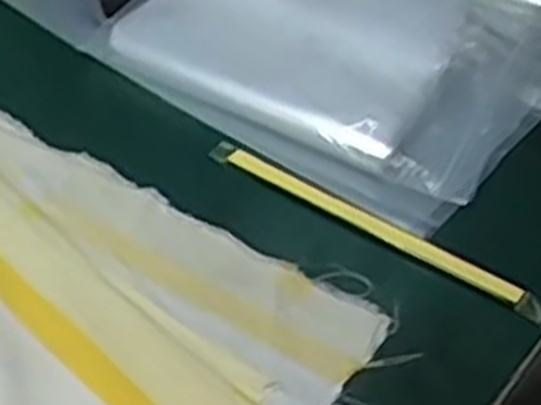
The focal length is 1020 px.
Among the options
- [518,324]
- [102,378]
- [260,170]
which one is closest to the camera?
[102,378]

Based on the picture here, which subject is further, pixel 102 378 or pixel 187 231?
pixel 187 231

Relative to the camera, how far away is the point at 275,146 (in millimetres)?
584

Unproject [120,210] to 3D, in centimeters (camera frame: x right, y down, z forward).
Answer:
(-8.0, 0.4, 54.1)

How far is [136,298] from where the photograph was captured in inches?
19.72

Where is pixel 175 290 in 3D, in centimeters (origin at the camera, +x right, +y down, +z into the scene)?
(-4.8, 4.4, 50.8)

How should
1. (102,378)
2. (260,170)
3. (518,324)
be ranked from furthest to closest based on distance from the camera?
(260,170) > (518,324) > (102,378)

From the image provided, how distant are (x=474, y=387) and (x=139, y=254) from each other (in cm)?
18.0

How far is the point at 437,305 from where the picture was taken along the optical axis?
522 millimetres

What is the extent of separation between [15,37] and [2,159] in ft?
0.348

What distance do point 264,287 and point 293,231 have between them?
4.8 cm

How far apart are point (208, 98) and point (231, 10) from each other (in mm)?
71

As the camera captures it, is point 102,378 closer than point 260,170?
Yes

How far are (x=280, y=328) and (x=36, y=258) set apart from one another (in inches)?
5.05

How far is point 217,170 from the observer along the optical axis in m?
0.570

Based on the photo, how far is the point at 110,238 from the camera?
526 millimetres

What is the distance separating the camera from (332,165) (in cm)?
57.5

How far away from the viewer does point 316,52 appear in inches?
24.06

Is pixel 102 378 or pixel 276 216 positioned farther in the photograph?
pixel 276 216

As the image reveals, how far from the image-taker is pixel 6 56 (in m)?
0.612

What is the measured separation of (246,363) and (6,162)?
18.2 cm

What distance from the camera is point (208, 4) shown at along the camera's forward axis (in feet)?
2.103

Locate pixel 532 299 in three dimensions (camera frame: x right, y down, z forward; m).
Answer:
(0.133, 0.050, 0.518)
